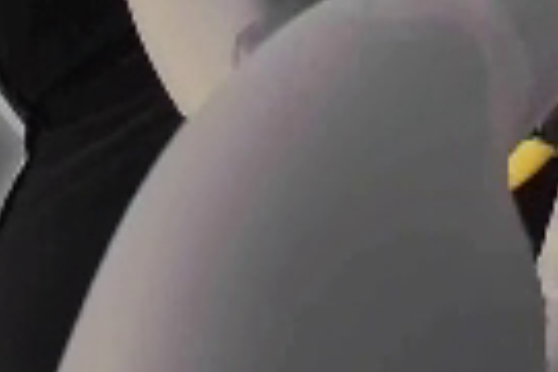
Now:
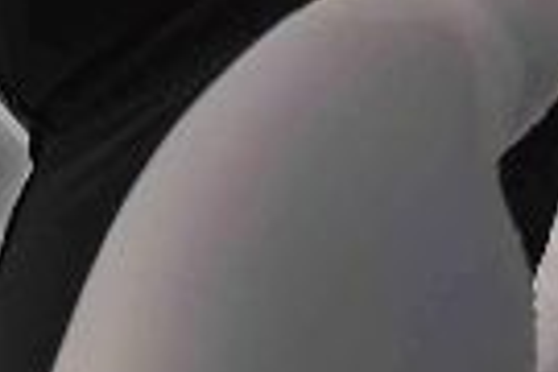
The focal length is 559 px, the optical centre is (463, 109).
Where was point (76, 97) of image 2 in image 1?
[72, 94]
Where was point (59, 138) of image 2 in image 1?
[54, 133]
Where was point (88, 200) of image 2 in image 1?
[81, 196]
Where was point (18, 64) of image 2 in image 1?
[17, 56]
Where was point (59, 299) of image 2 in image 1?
[48, 292]
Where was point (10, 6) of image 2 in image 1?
out of view
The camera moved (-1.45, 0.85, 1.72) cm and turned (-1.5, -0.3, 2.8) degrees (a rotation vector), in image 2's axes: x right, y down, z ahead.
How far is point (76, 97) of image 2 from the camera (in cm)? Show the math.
In image 1: (72, 94)
Lens distortion: too large to triangulate
Depth ≈ 132.0 cm
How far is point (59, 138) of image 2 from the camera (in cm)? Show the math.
In image 1: (54, 133)
Lens distortion: too large to triangulate
Depth ≈ 135.1 cm
